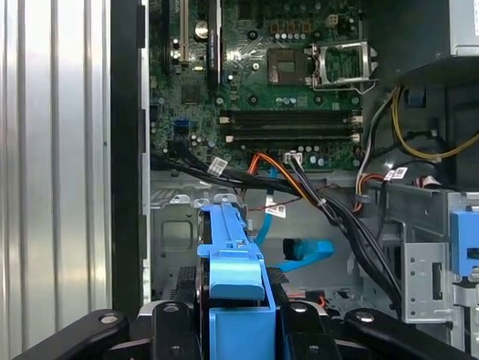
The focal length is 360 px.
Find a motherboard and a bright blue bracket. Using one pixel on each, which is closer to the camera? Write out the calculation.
Motherboard: pixel (240, 26), depth ≈ 41.4 cm
Bright blue bracket: pixel (473, 229), depth ≈ 26.0 cm
Depths: 26.0 < 41.4
Closer to the camera: bright blue bracket
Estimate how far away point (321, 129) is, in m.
0.403
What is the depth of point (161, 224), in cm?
42.1
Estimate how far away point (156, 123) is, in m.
0.407
